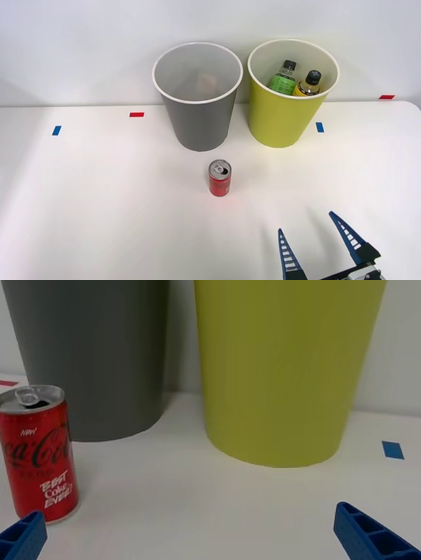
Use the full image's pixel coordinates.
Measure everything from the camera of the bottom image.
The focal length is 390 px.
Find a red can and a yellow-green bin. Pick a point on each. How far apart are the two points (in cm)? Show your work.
Red can: at (38, 451), depth ≈ 28.5 cm
Yellow-green bin: at (291, 335), depth ≈ 33.2 cm
Gap across the image ≈ 22.0 cm
Depth gap = 33.2 − 28.5 = 4.7 cm
Straight-line distance = √(gap across the image² + depth gap²) = √(22.0² + 4.7²) = 22.5 cm
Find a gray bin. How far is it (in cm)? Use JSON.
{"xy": [84, 326], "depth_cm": 38.1}
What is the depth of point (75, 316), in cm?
37.5
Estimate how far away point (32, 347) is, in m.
0.404
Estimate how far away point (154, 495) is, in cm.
35.5
